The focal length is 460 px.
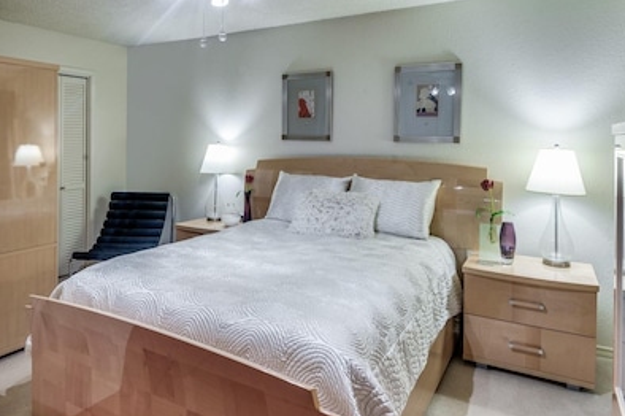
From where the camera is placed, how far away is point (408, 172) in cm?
349

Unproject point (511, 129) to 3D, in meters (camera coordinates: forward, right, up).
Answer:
(3.26, 1.36, 0.55)

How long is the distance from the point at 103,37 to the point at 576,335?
14.9ft

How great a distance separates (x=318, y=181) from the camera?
140 inches

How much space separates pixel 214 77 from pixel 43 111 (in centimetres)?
167

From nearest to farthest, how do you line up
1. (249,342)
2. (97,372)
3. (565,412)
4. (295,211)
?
1. (249,342)
2. (97,372)
3. (565,412)
4. (295,211)

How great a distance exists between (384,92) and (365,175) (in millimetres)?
664

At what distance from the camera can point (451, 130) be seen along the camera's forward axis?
3.41 metres

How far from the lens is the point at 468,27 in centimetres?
327

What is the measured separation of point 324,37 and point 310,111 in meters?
0.63

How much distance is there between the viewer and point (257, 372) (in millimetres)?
1486

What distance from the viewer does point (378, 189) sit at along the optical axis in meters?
3.34

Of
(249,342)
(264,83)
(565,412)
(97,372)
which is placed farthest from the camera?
(264,83)

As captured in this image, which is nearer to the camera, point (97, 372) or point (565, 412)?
point (97, 372)

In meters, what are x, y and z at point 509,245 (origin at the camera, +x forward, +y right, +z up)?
(3.05, 1.23, -0.22)

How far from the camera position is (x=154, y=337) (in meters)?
1.72

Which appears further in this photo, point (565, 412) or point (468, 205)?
point (468, 205)

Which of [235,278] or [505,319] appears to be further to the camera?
[505,319]

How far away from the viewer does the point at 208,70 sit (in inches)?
171

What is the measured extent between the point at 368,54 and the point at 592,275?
2.12 meters

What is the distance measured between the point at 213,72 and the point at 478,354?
3.21 m

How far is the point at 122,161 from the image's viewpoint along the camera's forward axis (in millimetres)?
4982

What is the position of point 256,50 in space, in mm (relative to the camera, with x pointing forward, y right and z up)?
(4074, -518, 1443)
